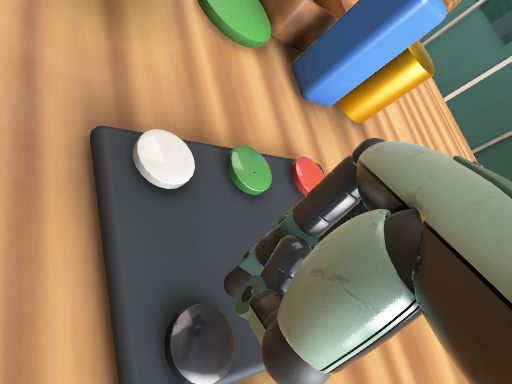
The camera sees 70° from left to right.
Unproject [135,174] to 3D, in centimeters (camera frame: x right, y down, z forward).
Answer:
(-5.8, -0.8, 17.7)

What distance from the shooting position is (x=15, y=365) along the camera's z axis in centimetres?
12.6

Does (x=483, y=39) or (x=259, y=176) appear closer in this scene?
(x=259, y=176)

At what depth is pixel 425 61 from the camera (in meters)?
0.346

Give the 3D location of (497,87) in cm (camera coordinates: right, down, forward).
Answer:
(208.7, -90.3, 318.2)

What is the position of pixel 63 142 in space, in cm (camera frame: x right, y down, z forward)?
(-9.1, -2.3, 17.3)

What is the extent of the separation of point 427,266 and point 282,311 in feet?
0.120

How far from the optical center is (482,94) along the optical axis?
3264 millimetres

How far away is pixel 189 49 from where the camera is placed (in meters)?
0.269

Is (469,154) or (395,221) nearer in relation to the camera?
(395,221)

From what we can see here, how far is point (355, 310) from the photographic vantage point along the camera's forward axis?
0.247 feet

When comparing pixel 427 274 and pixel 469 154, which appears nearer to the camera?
pixel 427 274

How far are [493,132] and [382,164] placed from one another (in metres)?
3.726

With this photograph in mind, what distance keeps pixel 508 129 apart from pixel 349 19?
3491 mm

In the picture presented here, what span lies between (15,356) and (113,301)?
0.117ft

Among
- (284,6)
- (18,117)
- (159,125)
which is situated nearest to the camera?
(18,117)

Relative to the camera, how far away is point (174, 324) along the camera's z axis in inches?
5.86

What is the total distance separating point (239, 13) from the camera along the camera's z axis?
313 mm

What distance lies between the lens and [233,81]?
0.942ft

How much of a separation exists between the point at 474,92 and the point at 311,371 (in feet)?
12.749

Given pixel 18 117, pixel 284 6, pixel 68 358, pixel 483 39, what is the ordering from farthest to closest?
pixel 483 39
pixel 284 6
pixel 18 117
pixel 68 358

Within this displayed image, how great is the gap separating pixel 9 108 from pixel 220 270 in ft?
0.398

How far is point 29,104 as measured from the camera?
17.0 centimetres
